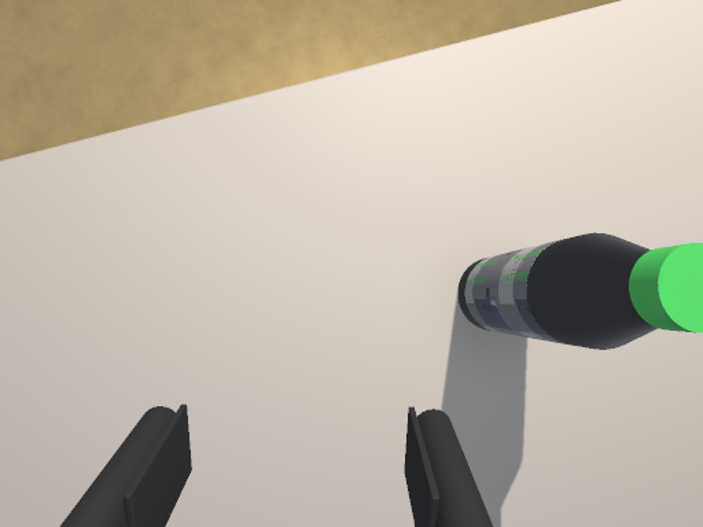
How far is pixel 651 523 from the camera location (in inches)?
11.85

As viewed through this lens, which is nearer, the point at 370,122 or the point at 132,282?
the point at 132,282

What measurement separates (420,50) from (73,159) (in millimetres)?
955

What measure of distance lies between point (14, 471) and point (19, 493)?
0.014 metres

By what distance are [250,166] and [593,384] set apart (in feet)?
0.940

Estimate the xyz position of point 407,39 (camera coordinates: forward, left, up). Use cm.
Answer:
(104.8, -13.6, 54.8)

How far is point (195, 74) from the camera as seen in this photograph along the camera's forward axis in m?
0.993

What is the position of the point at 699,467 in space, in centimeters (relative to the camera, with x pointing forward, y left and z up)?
(30.8, -24.9, -14.6)

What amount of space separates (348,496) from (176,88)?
3.217ft

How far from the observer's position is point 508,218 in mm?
310

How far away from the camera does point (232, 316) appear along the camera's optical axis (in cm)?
28.7

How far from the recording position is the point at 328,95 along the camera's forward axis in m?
0.306

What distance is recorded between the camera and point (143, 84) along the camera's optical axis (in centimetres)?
98.0

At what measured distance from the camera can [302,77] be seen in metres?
1.016

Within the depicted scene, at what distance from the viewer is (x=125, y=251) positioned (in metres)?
0.284

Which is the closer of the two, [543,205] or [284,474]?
[284,474]
